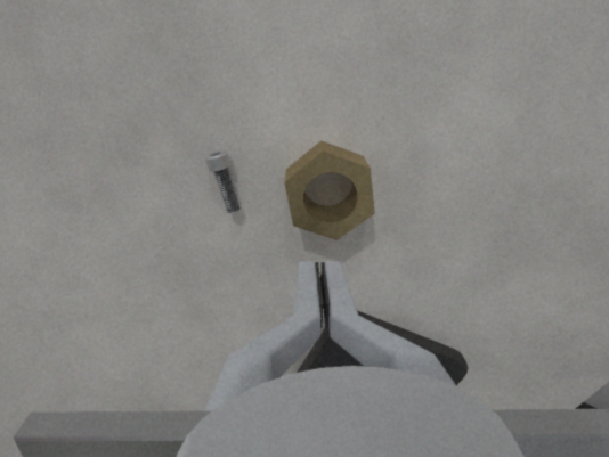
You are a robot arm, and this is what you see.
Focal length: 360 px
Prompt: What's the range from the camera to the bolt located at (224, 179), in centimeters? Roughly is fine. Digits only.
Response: 14

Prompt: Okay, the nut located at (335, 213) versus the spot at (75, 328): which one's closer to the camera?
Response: nut located at (335, 213)

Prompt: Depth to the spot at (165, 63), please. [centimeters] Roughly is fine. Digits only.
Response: 13

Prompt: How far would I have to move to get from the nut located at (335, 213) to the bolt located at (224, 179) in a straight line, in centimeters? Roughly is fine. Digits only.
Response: 5

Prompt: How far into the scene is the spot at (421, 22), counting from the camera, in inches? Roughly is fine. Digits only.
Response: 5

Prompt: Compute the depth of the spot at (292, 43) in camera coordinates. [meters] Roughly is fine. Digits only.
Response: 0.13

